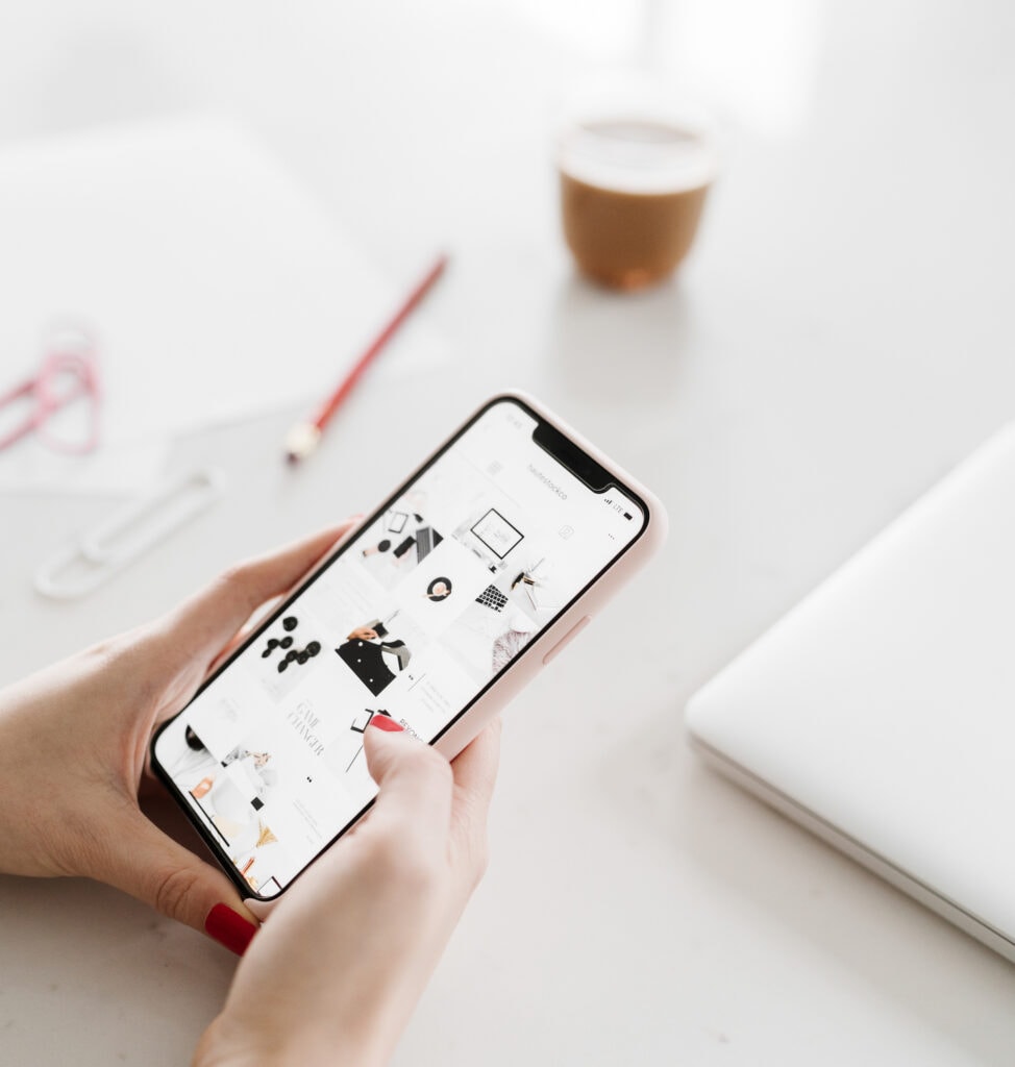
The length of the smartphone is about 146mm.
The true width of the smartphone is 61mm.
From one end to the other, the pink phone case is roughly 147mm.
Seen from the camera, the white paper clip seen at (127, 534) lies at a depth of 494mm.
